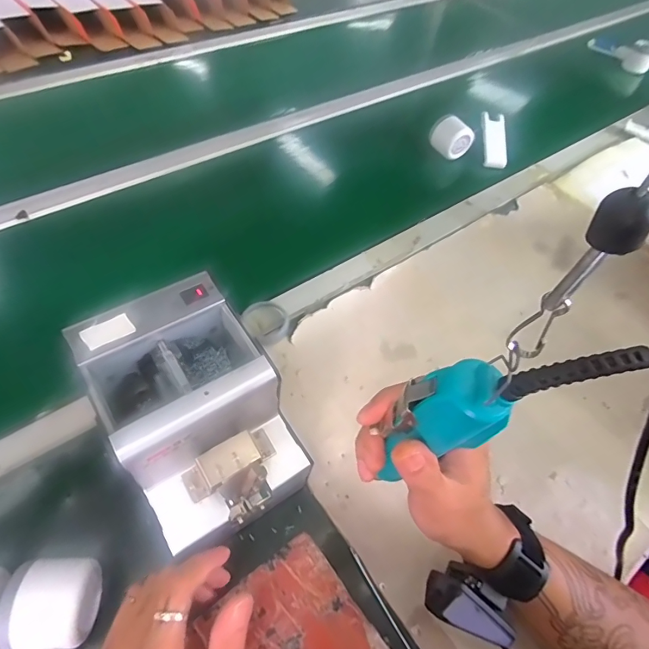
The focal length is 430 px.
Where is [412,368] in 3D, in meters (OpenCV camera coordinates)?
(0.101, 0.051, 0.507)

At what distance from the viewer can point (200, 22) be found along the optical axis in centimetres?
95.7

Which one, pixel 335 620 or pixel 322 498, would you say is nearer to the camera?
pixel 335 620

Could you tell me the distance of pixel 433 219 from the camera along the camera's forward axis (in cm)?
64.4

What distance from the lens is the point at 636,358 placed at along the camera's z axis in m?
0.180

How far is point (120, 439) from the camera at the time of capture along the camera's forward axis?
0.282 m

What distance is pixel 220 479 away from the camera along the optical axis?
1.042 ft

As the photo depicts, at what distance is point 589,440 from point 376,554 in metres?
0.276

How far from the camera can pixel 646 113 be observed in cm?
96.7

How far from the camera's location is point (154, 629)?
265 millimetres

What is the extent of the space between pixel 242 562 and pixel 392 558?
0.135 m

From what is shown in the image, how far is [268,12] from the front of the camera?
101.3 centimetres

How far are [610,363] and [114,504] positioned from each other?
1.386ft

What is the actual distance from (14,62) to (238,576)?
974mm

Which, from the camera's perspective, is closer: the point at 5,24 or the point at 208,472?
the point at 208,472

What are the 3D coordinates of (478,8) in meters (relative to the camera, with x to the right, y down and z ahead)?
(0.448, -0.924, 1.267)

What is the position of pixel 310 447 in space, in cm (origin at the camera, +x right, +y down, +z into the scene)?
(-1.6, 12.5, 44.0)

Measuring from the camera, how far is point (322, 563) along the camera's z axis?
1.144ft

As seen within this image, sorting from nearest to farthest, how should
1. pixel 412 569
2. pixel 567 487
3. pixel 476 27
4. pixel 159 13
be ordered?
pixel 412 569, pixel 567 487, pixel 159 13, pixel 476 27

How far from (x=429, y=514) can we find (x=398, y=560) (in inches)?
5.90

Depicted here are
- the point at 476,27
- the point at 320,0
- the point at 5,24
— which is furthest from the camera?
the point at 320,0

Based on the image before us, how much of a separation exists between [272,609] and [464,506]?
16.9 cm
